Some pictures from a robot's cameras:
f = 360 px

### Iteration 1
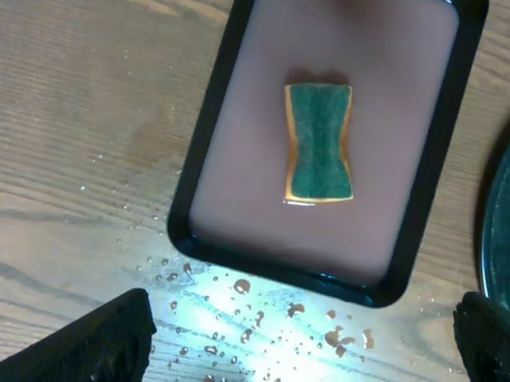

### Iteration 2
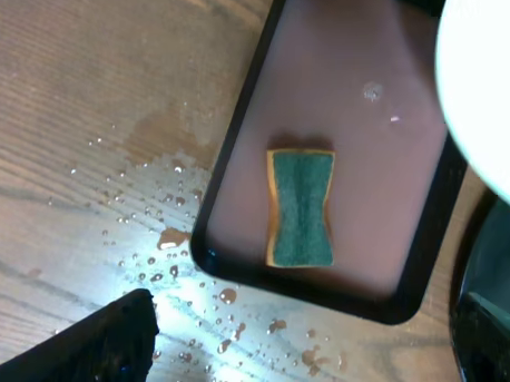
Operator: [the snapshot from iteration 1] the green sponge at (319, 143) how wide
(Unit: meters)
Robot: approx. 0.046 m
